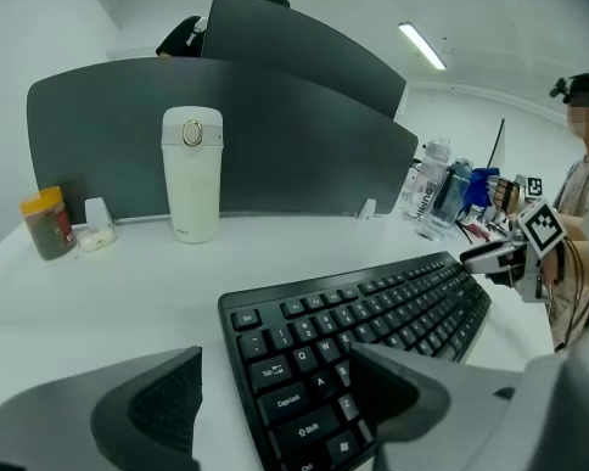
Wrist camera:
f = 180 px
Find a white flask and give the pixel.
(191, 175)
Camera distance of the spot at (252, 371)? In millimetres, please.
89 millimetres
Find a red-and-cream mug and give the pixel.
not in view
